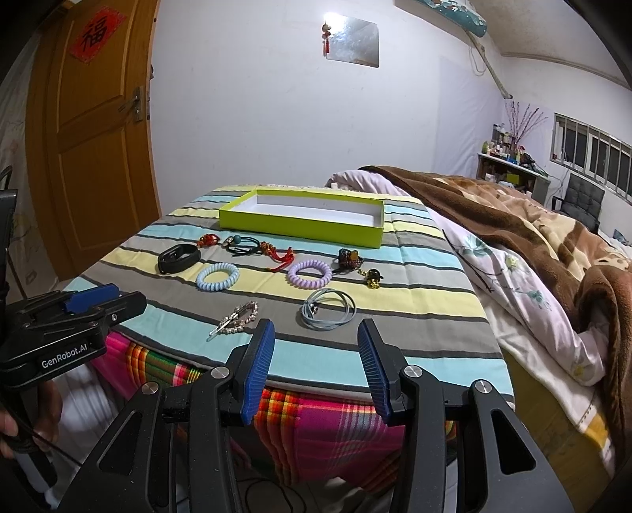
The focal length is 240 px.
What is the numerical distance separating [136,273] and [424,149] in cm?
201.8

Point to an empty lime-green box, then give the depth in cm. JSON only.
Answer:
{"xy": [300, 228], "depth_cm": 36.6}

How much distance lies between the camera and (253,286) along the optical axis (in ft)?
0.882

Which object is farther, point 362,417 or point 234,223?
point 234,223

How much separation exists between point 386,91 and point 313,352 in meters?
1.785

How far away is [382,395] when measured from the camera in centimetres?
7.0

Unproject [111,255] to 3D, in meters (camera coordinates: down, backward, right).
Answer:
(-0.017, -0.322, -0.361)

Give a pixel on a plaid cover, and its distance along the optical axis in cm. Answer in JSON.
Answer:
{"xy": [316, 426], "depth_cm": 14.0}

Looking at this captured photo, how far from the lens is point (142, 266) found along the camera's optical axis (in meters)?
0.294

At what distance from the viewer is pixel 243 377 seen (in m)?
0.074

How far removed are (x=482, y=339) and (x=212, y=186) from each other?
1.520 m

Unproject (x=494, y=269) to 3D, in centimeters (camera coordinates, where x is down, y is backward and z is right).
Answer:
(0.9, -41.0, 38.1)

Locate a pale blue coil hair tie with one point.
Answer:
(217,276)

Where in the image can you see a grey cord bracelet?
(328, 308)

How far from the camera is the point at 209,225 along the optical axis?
41.9 cm

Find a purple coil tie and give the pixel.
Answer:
(309, 273)

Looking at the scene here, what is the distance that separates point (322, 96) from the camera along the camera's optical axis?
1253 millimetres

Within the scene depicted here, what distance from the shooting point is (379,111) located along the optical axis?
1.399 m

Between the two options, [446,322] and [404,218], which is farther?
[404,218]

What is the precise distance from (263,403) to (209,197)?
56.3 centimetres

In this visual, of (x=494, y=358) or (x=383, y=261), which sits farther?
(x=383, y=261)

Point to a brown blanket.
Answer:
(533, 221)

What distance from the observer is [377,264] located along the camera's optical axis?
0.315m
